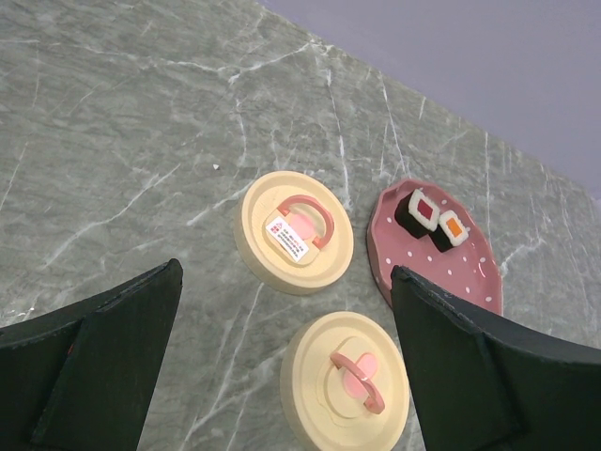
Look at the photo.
(1) Looking at the image, is the small white label seen at column 278, row 227 situated on the gripper's left or right?
(A) left (B) right
Solution: A
(2) From the fingertips, how far forward (along the gripper axis) is the small white label seen at column 278, row 227?
(A) 23 centimeters (B) 12 centimeters
Solution: B
